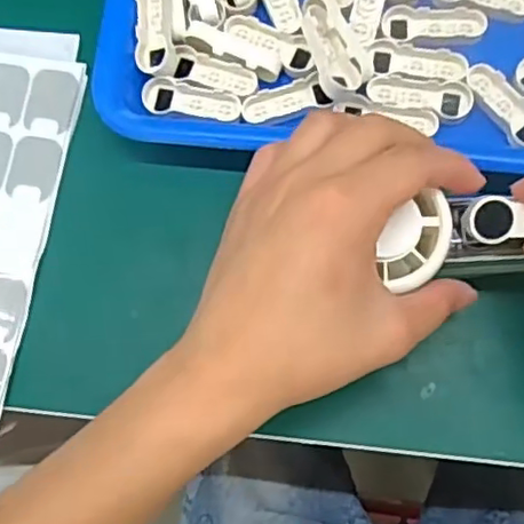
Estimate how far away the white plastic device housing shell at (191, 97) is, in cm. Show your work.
Endpoints: (141, 94), (241, 109)
Physical size ~ 5.1 cm
Size in the image = sqrt((241 - 141)**2 + (109 - 94)**2) = 101 px
Focal length ~ 670 px
Depth = focal length * physical size / size in the image = 670 * 5.1 / 101 = 33.8 cm
